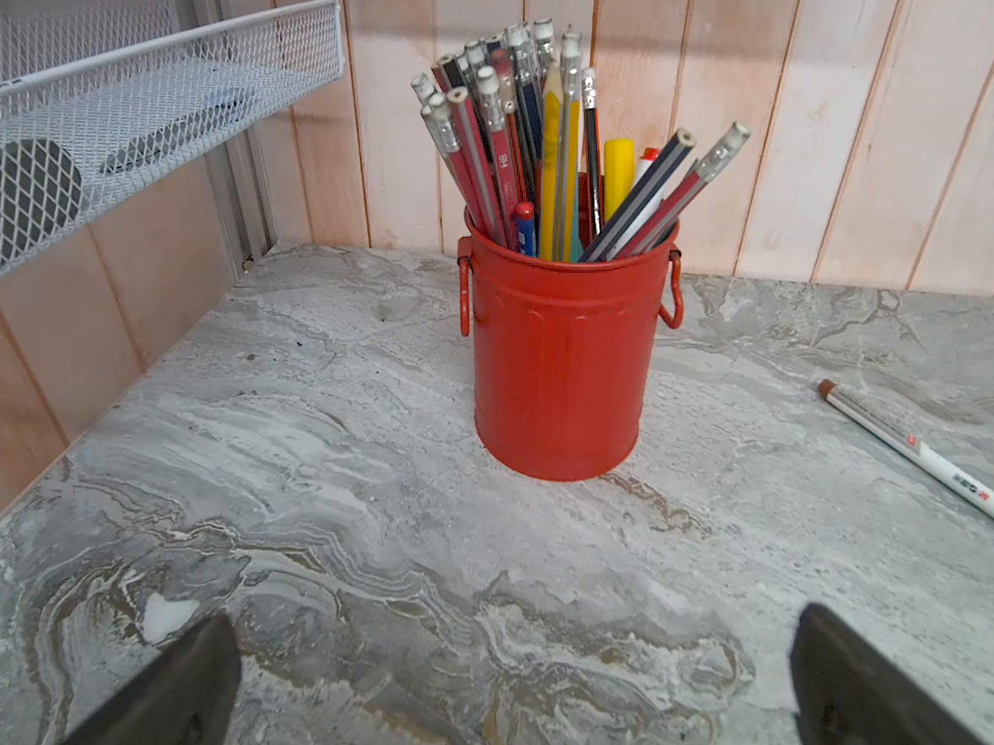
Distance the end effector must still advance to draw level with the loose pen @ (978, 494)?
139 millimeters

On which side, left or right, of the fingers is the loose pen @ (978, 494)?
Right

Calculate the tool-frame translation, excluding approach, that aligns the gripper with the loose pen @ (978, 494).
Right 219 millimeters; down 104 millimeters

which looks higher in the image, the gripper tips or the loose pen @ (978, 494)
The loose pen @ (978, 494)

